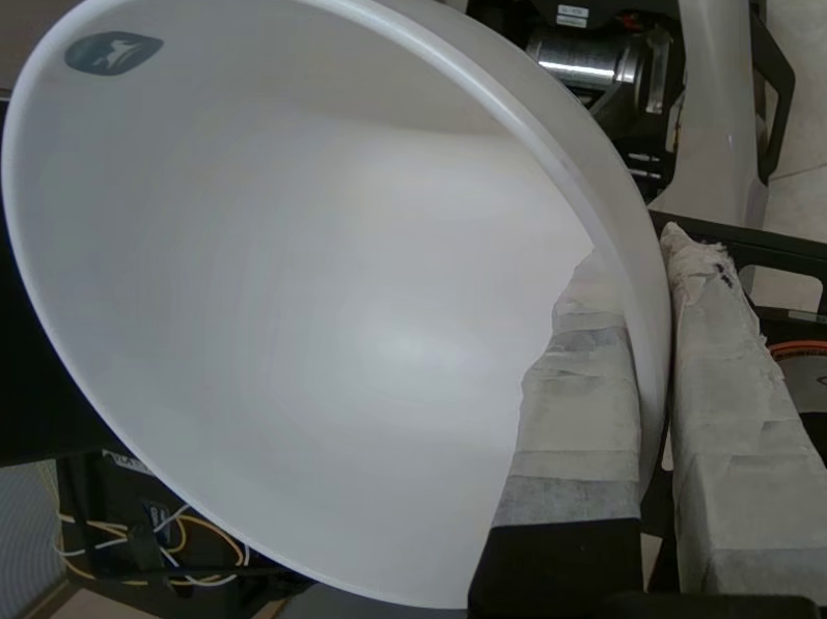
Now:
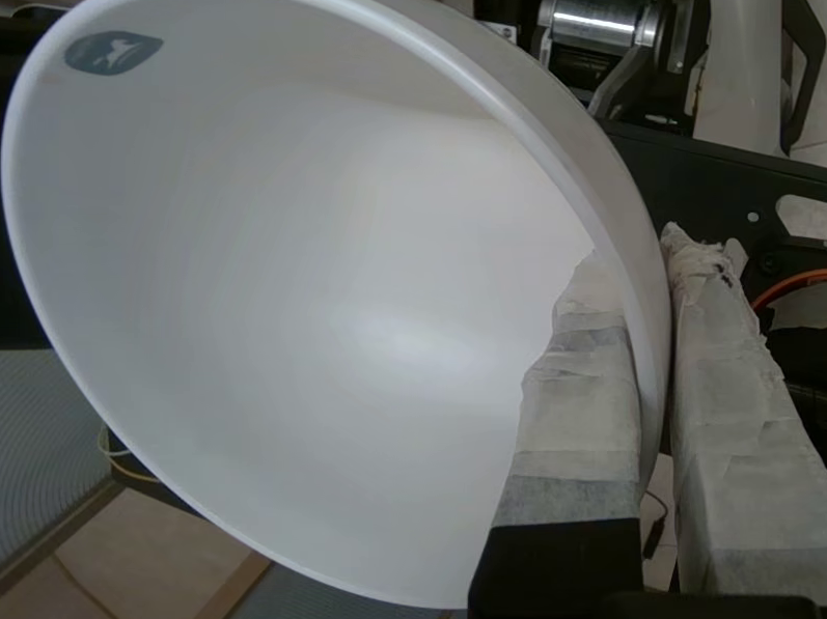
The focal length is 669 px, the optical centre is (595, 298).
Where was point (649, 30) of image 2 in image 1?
[628, 73]
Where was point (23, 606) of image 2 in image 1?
out of view
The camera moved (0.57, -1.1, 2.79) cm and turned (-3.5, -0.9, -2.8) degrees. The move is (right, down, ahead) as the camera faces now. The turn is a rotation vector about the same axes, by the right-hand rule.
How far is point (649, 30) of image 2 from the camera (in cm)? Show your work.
Match in image 1: (628, 73)
Lens distortion: small
Without the rotation = (628, 73) rotated by (3.5, 0.9, 2.8) degrees = (652, 28)
Parallax in x = 652 - 649 = 3 px, too small to triangulate
Depth ≈ 89.1 cm
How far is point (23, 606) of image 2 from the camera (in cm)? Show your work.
Match in image 1: out of view, so can't triangulate
Depth ≈ 333.1 cm
